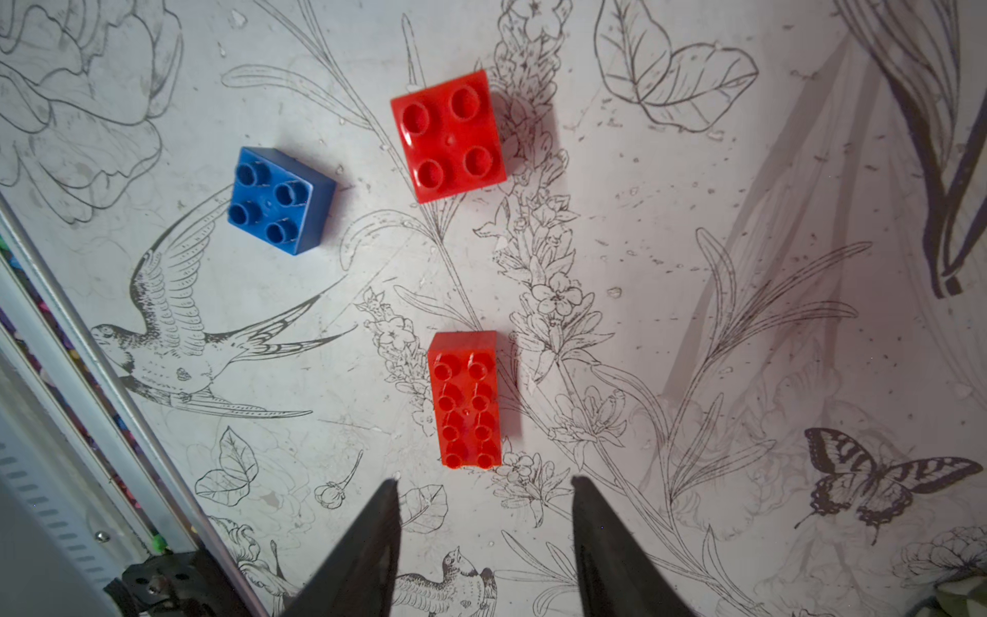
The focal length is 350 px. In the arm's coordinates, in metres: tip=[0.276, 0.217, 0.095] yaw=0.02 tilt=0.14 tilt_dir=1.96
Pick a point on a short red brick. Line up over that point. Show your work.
Short red brick: at (448, 137)
Where the gripper would land: (494, 367)
Error right in the picture ≈ -0.016 m
Error up in the picture ≈ 0.089 m
Picture right, in the arm's axes = (cos(yaw), sin(yaw)) = (cos(0.02), sin(0.02)) = (1.000, 0.020)
Picture up, in the arm's axes = (-sin(yaw), cos(yaw)) = (-0.020, 1.000)
Move = error right · picture right + error up · picture up = -0.016 · (1.000, 0.020) + 0.089 · (-0.020, 1.000) = (-0.018, 0.089) m
Target = tip + move = (0.276, 0.217) + (-0.018, 0.089) = (0.258, 0.306) m
Length of the move = √((-0.018)² + 0.089²) = 0.091 m
Lined up before the move (within 0.02 m)? 0.091 ≥ 0.02, so no
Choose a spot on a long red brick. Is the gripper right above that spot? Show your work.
Long red brick: at (466, 399)
Where the gripper would land: (494, 367)
Error right in the picture ≈ -0.013 m
Error up in the picture ≈ -0.018 m
Picture right, in the arm's axes = (cos(yaw), sin(yaw)) = (cos(0.02), sin(0.02)) = (1.000, 0.020)
Picture up, in the arm's axes = (-sin(yaw), cos(yaw)) = (-0.020, 1.000)
Move = error right · picture right + error up · picture up = -0.013 · (1.000, 0.020) + (-0.018) · (-0.020, 1.000) = (-0.013, -0.018) m
Target = tip + move = (0.276, 0.217) + (-0.013, -0.018) = (0.263, 0.199) m
Length of the move = √((-0.013)² + (-0.018)²) = 0.022 m
Lined up (within 0.02 m)? 0.022 ≥ 0.02, so no
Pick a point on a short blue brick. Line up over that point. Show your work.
Short blue brick: at (278, 201)
Where the gripper would land: (494, 367)
Error right in the picture ≈ -0.088 m
Error up in the picture ≈ 0.068 m
Picture right, in the arm's axes = (cos(yaw), sin(yaw)) = (cos(0.02), sin(0.02)) = (1.000, 0.020)
Picture up, in the arm's axes = (-sin(yaw), cos(yaw)) = (-0.020, 1.000)
Move = error right · picture right + error up · picture up = -0.088 · (1.000, 0.020) + 0.068 · (-0.020, 1.000) = (-0.089, 0.066) m
Target = tip + move = (0.276, 0.217) + (-0.089, 0.066) = (0.187, 0.283) m
Length of the move = √((-0.089)² + 0.066²) = 0.111 m
Lined up before the move (within 0.02 m)? 0.111 ≥ 0.02, so no
